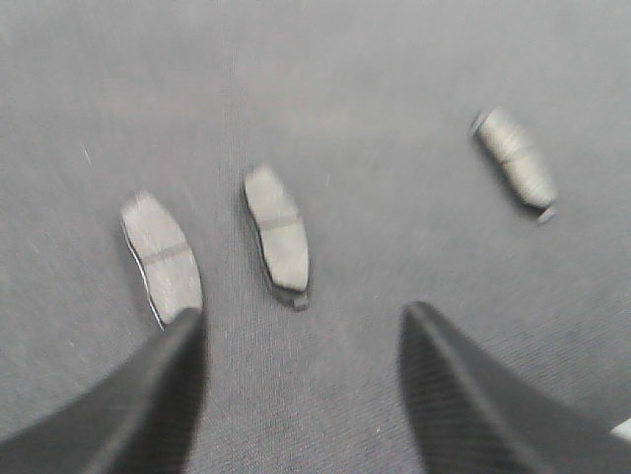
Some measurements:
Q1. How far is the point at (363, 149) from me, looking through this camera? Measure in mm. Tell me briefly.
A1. I'd say 425 mm.

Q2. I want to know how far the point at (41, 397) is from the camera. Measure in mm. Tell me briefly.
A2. The camera is 281 mm from the point at (41, 397).

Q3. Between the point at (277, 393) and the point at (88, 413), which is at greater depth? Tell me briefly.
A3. It would be the point at (277, 393).

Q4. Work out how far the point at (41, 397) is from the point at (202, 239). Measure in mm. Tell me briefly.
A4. Straight line: 135 mm.

